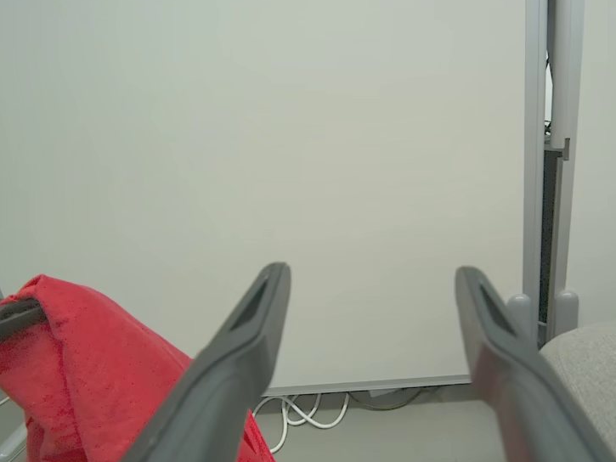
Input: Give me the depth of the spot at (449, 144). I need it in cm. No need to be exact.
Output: 63 centimetres.
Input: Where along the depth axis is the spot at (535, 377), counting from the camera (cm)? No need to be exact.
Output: 7 centimetres.
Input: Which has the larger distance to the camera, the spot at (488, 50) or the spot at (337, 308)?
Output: The spot at (337, 308).
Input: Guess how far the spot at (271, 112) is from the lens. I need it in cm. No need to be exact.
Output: 67 centimetres.
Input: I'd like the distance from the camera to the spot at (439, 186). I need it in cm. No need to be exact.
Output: 65 centimetres.
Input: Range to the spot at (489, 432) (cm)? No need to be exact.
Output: 70 centimetres.
